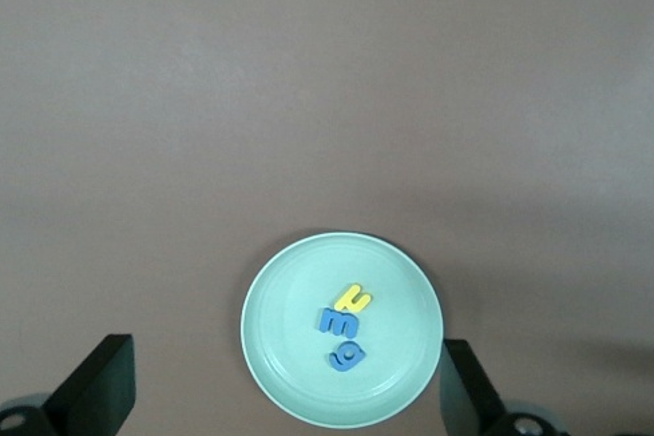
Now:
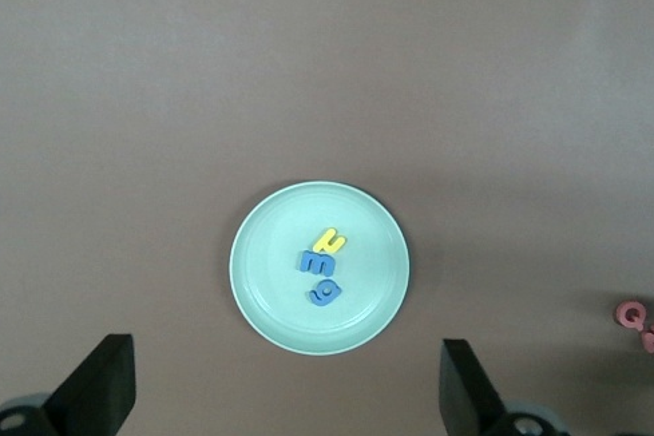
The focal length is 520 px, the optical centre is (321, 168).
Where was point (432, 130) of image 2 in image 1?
[471, 177]
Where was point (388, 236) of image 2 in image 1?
[419, 295]
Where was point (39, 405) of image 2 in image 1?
on the gripper
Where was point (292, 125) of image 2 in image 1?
[314, 167]
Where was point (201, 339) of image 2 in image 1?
[207, 401]
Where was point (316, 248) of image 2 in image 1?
[338, 305]
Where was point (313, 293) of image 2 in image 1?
[333, 356]
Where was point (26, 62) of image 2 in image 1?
[32, 94]
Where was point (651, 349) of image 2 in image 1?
out of view
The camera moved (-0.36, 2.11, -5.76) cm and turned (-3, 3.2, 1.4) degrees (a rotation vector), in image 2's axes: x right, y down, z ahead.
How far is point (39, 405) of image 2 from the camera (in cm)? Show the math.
Match in image 1: it moves with the camera, so can't triangulate
Estimated depth ≈ 11.4 cm
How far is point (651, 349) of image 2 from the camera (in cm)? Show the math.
Match in image 1: out of view, so can't triangulate
Estimated depth ≈ 61.8 cm
